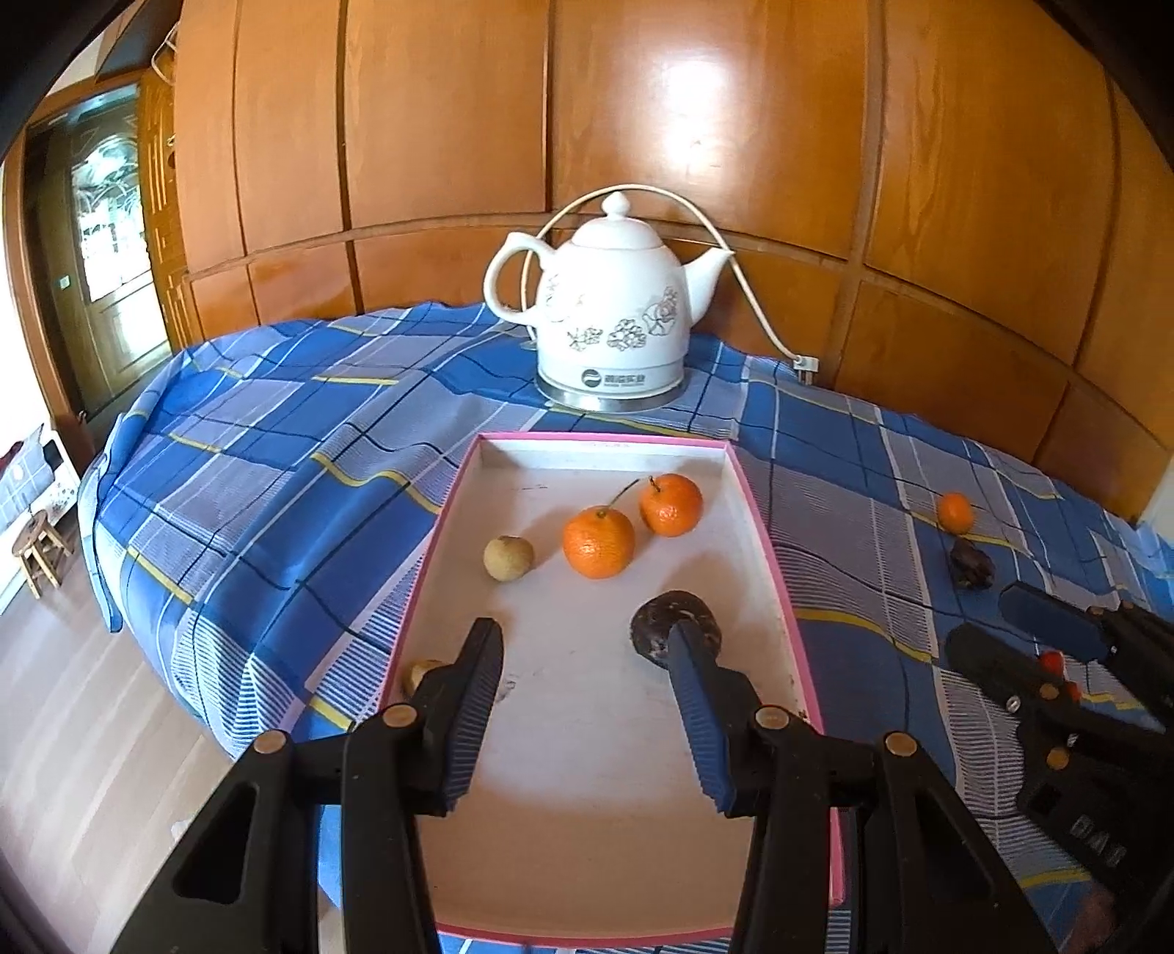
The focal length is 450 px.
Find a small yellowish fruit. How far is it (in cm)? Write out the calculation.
Location: (508, 558)
Edges: (483, 558), (534, 558)
Size in pixels = 534 - 483 = 51 px
Actual size ≈ 2.9 cm
Depth = focal length × actual size / size in pixels = 450 × 2.9 / 51 = 25.6 cm
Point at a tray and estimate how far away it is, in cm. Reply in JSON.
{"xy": [734, 550], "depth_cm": 27.3}
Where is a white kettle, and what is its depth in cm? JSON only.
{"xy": [621, 316], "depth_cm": 35.1}
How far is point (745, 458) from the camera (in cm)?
34.8
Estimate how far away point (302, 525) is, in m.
0.28
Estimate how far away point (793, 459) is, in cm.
35.7
